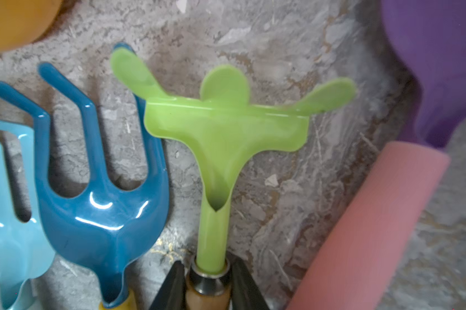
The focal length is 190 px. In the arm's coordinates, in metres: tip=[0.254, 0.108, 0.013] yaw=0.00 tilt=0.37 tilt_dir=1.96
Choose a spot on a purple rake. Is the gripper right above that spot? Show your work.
Purple rake: at (363, 239)
Where the gripper would land: (210, 270)
Error right in the image ≈ 0.061 m
Error up in the image ≈ 0.026 m
Image right, in the arm's axes = (cos(yaw), sin(yaw)) = (cos(0.00), sin(0.00)) = (1.000, 0.000)
Image up, in the arm's axes = (-sin(yaw), cos(yaw)) = (0.000, 1.000)
Move = error right × image right + error up × image up = 0.061 × (1.000, 0.000) + 0.026 × (0.000, 1.000) = (0.061, 0.026) m
New position = tip + move = (0.254, 0.108) + (0.061, 0.026) = (0.315, 0.134) m
Distance to move = √(0.061² + 0.026²) = 0.066 m
Lined up (within 0.02 m)? 0.066 ≥ 0.02, so no
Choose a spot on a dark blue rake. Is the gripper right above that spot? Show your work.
Dark blue rake: at (103, 207)
Where the gripper would land: (210, 270)
Error right in the image ≈ -0.057 m
Error up in the image ≈ 0.028 m
Image right, in the arm's axes = (cos(yaw), sin(yaw)) = (cos(0.00), sin(0.00)) = (1.000, 0.000)
Image up, in the arm's axes = (-sin(yaw), cos(yaw)) = (0.000, 1.000)
Move = error right × image right + error up × image up = -0.057 × (1.000, 0.000) + 0.028 × (0.000, 1.000) = (-0.057, 0.028) m
New position = tip + move = (0.254, 0.108) + (-0.057, 0.028) = (0.197, 0.136) m
Distance to move = √((-0.057)² + 0.028²) = 0.064 m
Lined up (within 0.02 m)? 0.064 ≥ 0.02, so no
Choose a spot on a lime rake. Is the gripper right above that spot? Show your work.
Lime rake: at (222, 130)
Where the gripper would land: (210, 270)
Error right in the image ≈ 0.006 m
Error up in the image ≈ 0.066 m
Image right, in the arm's axes = (cos(yaw), sin(yaw)) = (cos(0.00), sin(0.00)) = (1.000, 0.000)
Image up, in the arm's axes = (-sin(yaw), cos(yaw)) = (0.000, 1.000)
Move = error right × image right + error up × image up = 0.006 × (1.000, 0.000) + 0.066 × (0.000, 1.000) = (0.006, 0.066) m
New position = tip + move = (0.254, 0.108) + (0.006, 0.066) = (0.260, 0.174) m
Distance to move = √(0.006² + 0.066²) = 0.066 m
Lined up (within 0.02 m)? 0.066 ≥ 0.02, so no
